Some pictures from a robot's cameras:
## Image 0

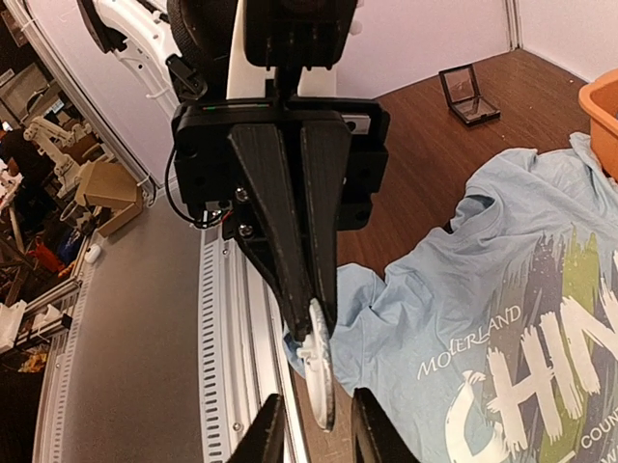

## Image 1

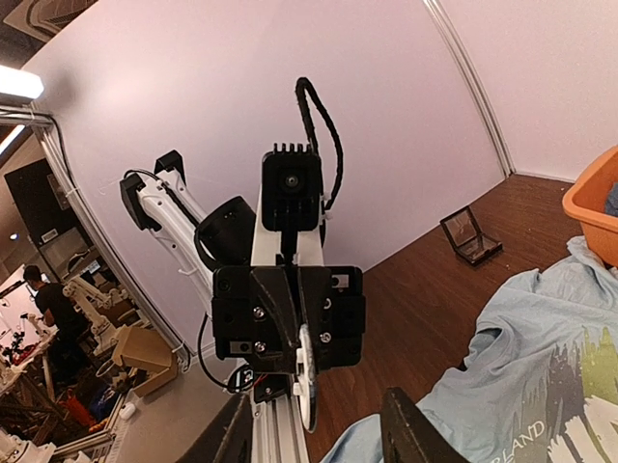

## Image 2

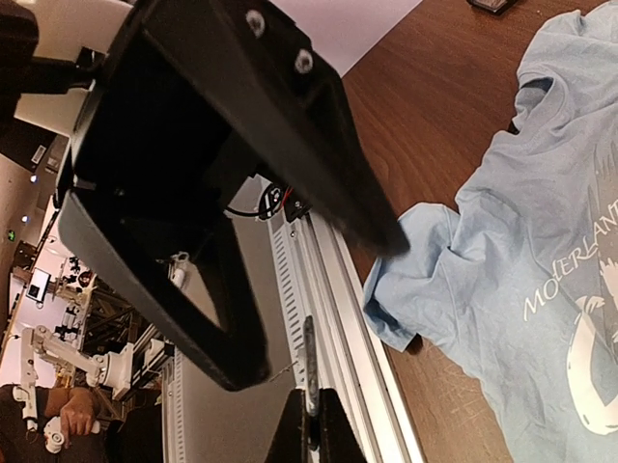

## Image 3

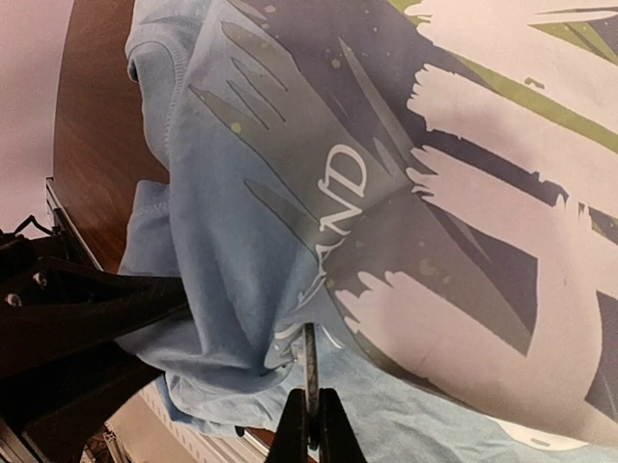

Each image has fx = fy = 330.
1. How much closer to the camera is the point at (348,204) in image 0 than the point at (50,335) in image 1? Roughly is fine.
238 centimeters.
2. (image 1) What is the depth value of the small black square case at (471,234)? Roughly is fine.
62 centimeters.
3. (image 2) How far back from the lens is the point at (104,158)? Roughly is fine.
9 centimeters.
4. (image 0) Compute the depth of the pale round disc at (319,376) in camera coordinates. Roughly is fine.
9 centimeters.
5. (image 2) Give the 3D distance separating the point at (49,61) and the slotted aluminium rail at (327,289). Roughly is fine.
37 centimeters.
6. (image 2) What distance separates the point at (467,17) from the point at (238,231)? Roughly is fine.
57 centimeters.
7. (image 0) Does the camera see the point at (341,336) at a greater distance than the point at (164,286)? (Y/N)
N.
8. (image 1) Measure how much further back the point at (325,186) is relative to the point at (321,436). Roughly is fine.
35 centimeters.
